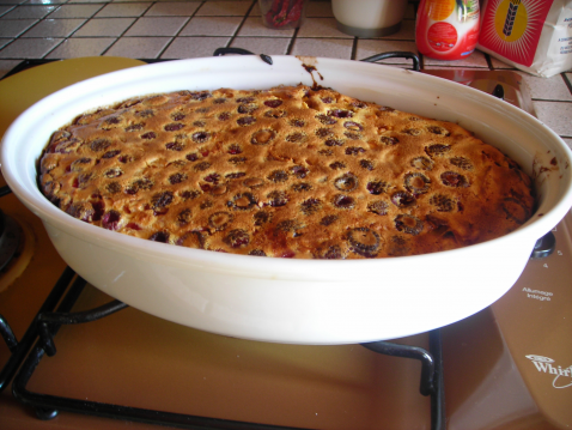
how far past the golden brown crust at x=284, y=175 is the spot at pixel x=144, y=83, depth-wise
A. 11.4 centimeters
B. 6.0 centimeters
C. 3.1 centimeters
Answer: B
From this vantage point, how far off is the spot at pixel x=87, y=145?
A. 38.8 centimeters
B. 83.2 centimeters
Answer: A
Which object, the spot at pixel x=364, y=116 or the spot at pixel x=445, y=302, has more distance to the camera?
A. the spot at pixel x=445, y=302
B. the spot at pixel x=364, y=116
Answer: B
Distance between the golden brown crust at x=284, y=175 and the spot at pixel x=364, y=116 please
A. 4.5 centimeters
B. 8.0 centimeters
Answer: B
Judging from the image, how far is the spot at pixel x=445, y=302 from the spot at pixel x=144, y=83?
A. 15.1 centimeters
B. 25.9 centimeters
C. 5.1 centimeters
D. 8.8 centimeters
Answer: B
